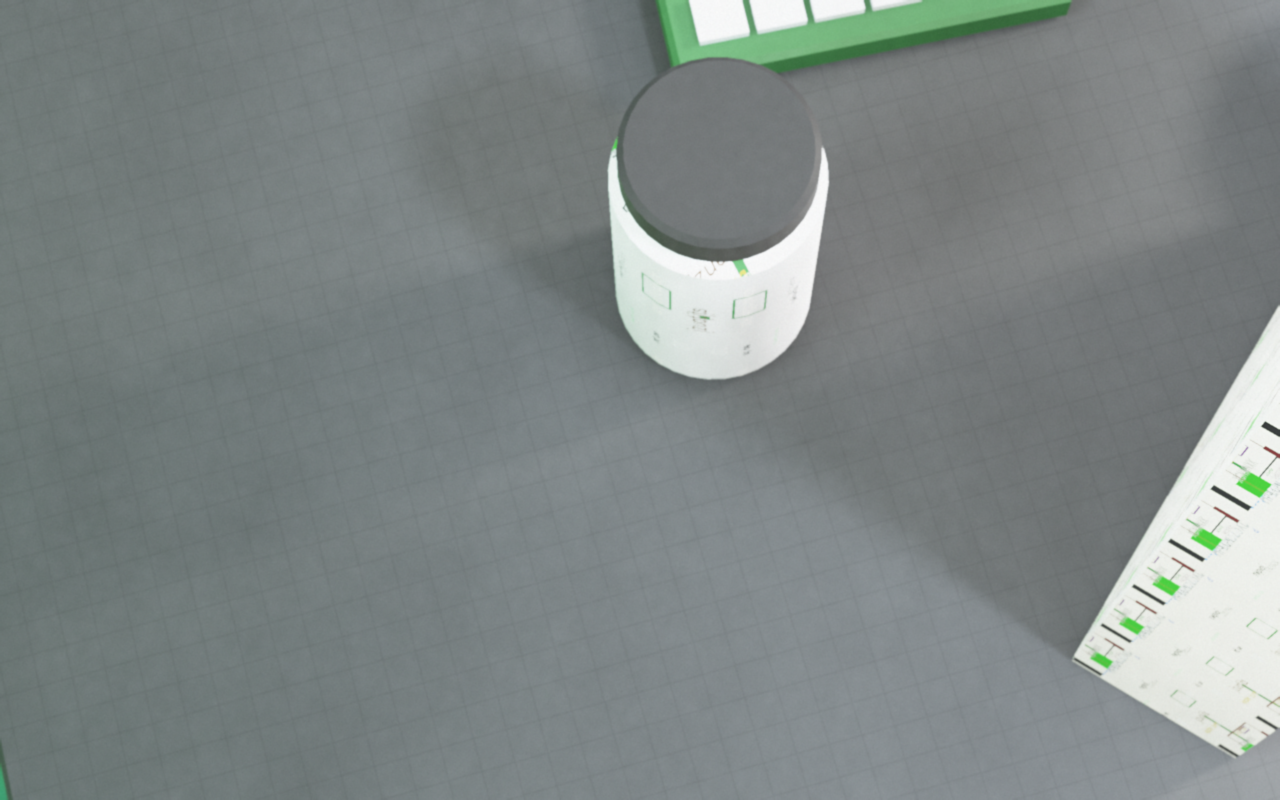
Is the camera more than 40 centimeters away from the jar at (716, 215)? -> yes
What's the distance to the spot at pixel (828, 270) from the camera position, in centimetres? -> 79.0
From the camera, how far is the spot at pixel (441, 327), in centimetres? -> 78.6
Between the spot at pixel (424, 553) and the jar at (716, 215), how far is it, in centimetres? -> 16.1
